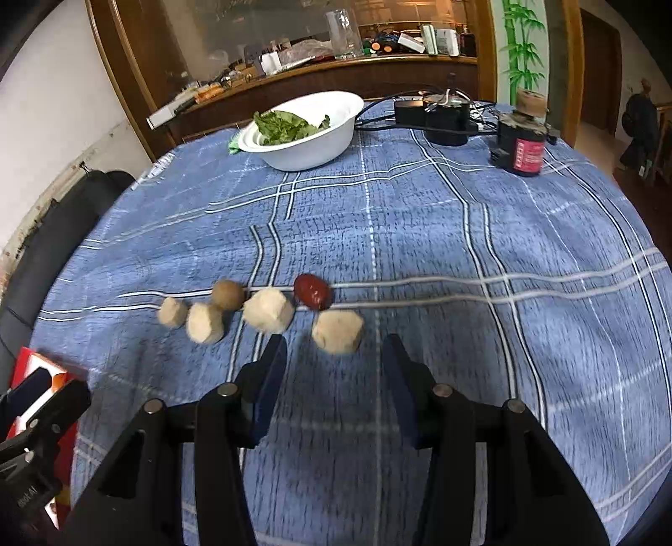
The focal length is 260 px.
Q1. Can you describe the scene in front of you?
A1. I'm looking at a table covered with a blue cloth patterned with white lines, with several small, pale and brown food-like pieces in the middle. Farther back are a white bowl, some dark items with cables and a wooden cabinet with a cluttered ledge. Black gripper fingers reach in from the bottom of the view.

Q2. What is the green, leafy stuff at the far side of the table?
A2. It looks like a small pile of leafy green vegetables.

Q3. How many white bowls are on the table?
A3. Just one.

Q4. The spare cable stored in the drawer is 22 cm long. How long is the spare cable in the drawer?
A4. 22 cm

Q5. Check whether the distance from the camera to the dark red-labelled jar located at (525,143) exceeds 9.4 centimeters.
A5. yes

